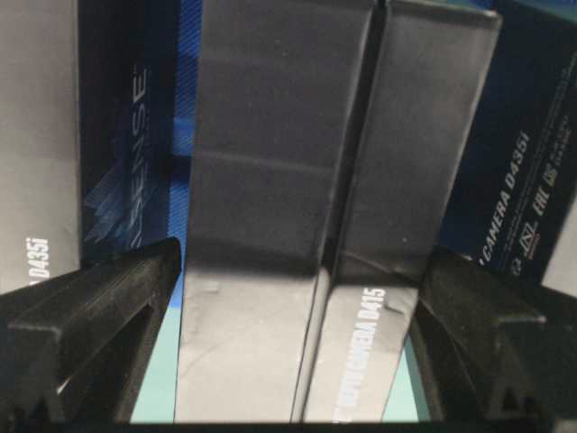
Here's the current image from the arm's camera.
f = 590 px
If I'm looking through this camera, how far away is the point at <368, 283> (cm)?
That's 13.1 cm.
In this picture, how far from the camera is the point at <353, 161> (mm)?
116 mm or so.
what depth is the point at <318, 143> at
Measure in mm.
I'd say 110 mm.
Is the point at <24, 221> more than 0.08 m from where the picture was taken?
yes
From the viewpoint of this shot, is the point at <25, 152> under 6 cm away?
no
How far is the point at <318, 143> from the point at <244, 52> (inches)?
Estimated: 0.9 in.
